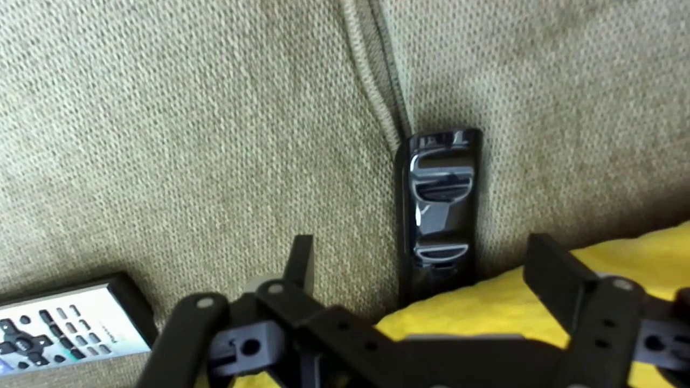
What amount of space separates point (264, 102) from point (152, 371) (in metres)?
0.145

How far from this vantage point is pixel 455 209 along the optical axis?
0.698 ft

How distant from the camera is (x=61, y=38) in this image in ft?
0.600

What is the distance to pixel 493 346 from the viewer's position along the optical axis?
93 mm

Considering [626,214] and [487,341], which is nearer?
[487,341]

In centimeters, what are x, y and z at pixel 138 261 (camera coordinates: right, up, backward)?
(-12.6, -3.9, -23.8)

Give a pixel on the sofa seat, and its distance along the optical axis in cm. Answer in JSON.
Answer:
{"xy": [243, 161], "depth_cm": 21.3}

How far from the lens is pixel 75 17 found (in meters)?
0.180

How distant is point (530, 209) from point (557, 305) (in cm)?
9.5

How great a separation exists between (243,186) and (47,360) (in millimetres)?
168

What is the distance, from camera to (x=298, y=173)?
21.8cm

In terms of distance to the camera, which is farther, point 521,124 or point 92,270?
point 92,270

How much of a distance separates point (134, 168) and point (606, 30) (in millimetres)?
244

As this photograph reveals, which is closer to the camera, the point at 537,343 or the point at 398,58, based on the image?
the point at 537,343

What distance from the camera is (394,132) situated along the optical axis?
8.41 inches

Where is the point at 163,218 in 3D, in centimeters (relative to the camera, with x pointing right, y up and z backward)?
(-10.5, -1.2, -22.5)

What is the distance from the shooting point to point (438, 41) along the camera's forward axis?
7.48 inches

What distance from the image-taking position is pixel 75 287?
224 mm

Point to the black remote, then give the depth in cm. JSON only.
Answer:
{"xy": [442, 207], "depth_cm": 21.2}
